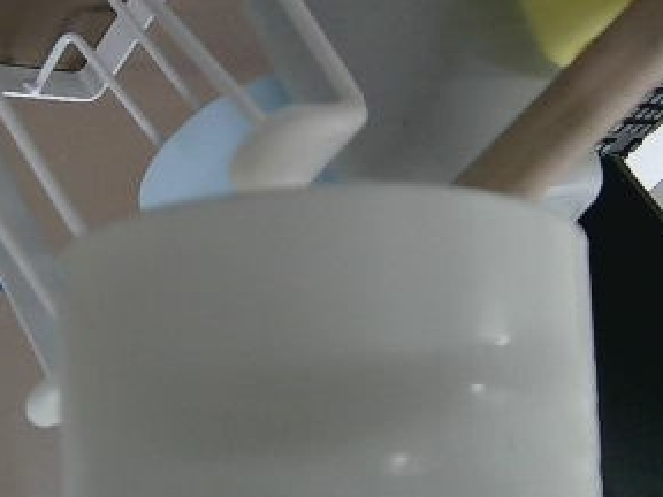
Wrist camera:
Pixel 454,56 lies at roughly 24.3 centimetres from the camera.
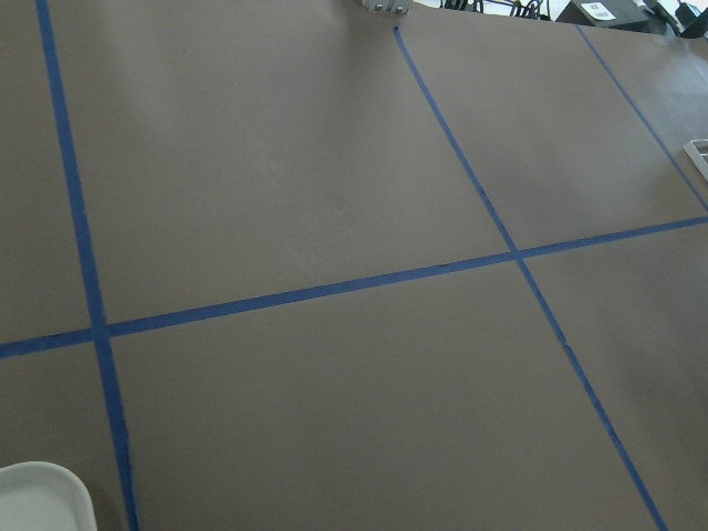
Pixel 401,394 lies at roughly 41.5 centimetres from the camera.
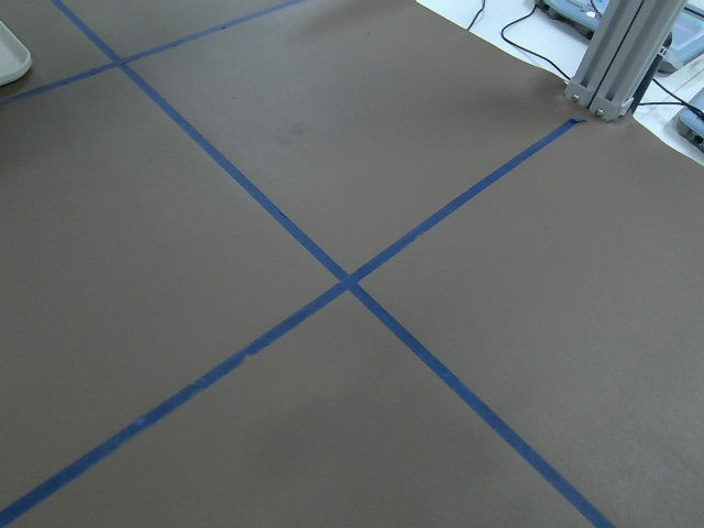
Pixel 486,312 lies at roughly 41.3 centimetres from the camera.
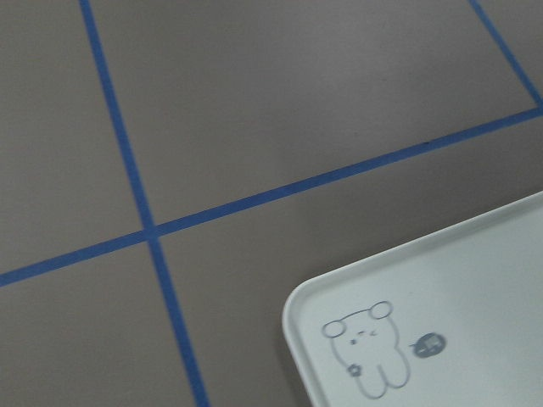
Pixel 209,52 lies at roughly 38.6 centimetres from the camera.
